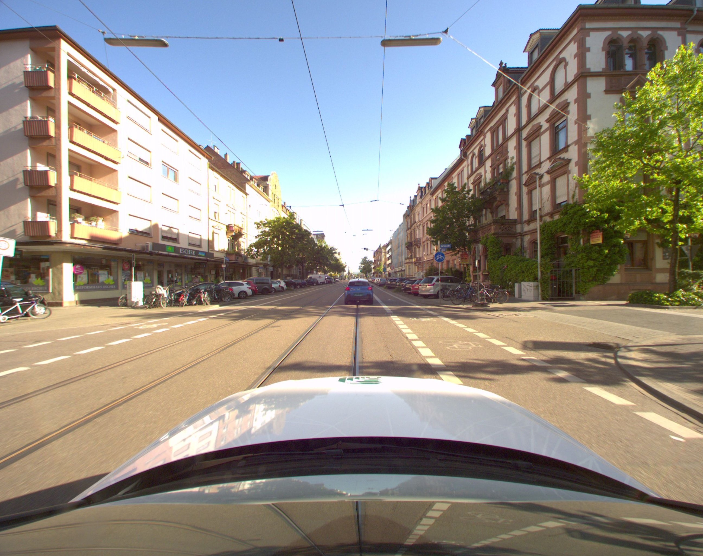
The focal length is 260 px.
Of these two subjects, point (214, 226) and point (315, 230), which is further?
point (315, 230)

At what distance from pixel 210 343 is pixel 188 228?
25.5 metres

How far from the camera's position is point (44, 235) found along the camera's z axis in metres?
14.9

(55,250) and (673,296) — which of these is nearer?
(673,296)

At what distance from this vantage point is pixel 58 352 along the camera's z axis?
19.3 feet

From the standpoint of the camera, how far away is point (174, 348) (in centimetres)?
602

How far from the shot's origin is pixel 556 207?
1695 centimetres

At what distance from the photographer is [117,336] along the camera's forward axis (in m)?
7.37

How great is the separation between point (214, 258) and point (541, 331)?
32.9 meters

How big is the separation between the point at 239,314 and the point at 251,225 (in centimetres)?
3479

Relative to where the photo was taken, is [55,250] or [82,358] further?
[55,250]

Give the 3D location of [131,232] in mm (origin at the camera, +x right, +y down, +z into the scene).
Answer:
(-17058, -3271, 19989)

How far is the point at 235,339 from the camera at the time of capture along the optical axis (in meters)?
6.82

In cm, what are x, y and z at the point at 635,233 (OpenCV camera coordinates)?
(1280, -194, 1206)

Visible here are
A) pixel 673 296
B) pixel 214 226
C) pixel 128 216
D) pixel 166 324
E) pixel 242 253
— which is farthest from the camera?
pixel 242 253

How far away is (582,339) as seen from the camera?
650 centimetres

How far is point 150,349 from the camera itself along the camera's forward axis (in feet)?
19.5

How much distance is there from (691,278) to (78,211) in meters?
35.1

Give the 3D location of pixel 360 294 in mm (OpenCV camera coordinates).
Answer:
(203, 1011, 14672)

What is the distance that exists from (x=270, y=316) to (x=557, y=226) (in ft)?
57.0

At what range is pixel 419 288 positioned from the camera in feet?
64.8

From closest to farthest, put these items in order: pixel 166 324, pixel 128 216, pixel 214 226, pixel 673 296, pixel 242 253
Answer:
pixel 166 324 → pixel 673 296 → pixel 128 216 → pixel 214 226 → pixel 242 253

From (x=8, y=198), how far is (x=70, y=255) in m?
4.49
